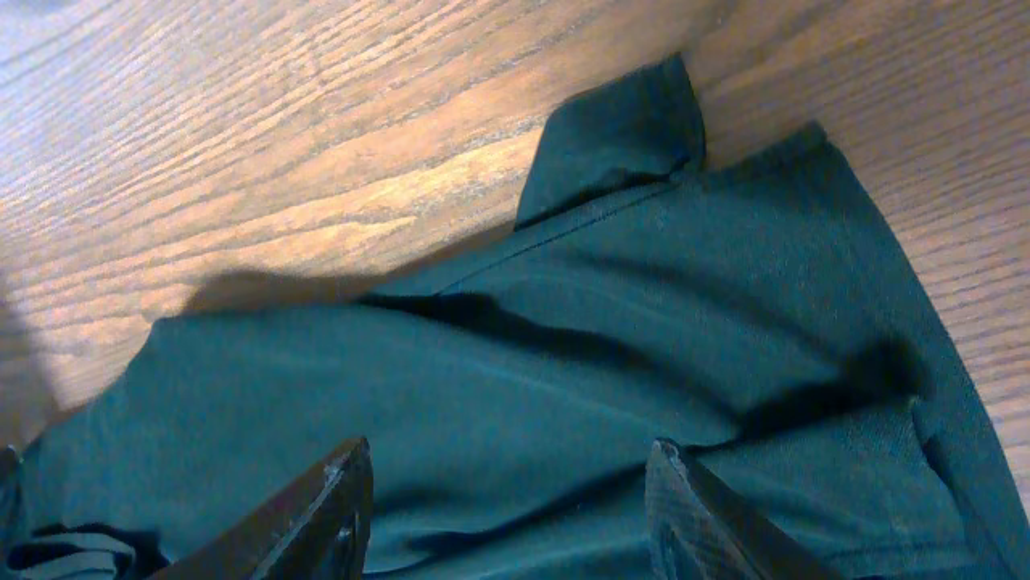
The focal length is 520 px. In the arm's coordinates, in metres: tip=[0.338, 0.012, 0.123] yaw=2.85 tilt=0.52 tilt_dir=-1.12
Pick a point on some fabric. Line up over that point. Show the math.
Fabric: at (692, 308)
Spot straight below the gripper: (625, 356)
Gap right in the image ~ 0.026 m
Gap up in the image ~ 0.021 m
Image right, in the arm's axes = (cos(yaw), sin(yaw)) = (cos(2.85), sin(2.85)) = (-0.958, 0.287)
Image up, in the arm's axes = (-sin(yaw), cos(yaw)) = (-0.287, -0.958)
Move = gap right * image right + gap up * image up = 0.026 * (-0.958, 0.287) + 0.021 * (-0.287, -0.958) = (-0.031, -0.013) m
Goal = tip + move = (0.338, 0.012) + (-0.031, -0.013) = (0.307, -0.001) m
Distance to move = sqrt((-0.031)**2 + (-0.013)**2) = 0.034 m
Lined up to begin with (within 0.02 m)? 0.034 >= 0.02, so no
